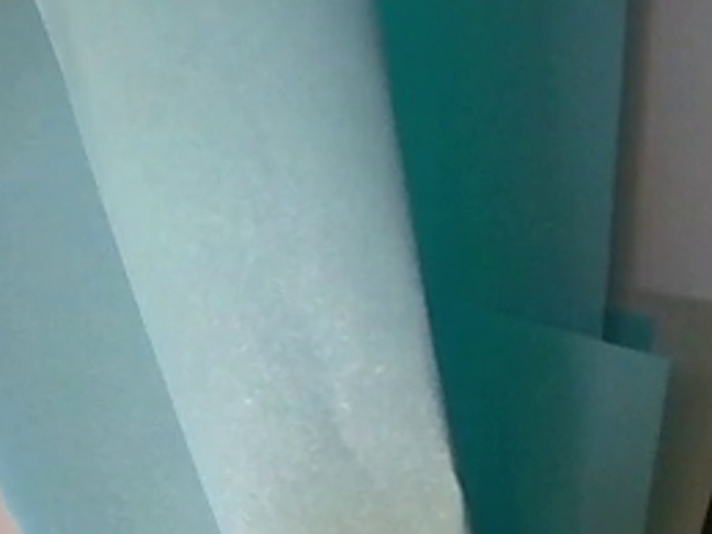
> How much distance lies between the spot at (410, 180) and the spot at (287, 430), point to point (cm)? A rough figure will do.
My estimate is 2 cm.
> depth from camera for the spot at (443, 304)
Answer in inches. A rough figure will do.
Estimated at 3 in.
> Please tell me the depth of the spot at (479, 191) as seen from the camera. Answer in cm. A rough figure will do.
Somewhere near 7 cm.
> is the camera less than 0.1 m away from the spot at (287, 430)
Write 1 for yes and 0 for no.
1
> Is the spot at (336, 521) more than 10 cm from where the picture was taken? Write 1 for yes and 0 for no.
0
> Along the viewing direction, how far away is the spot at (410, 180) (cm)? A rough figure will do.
The spot at (410, 180) sits about 8 cm away.
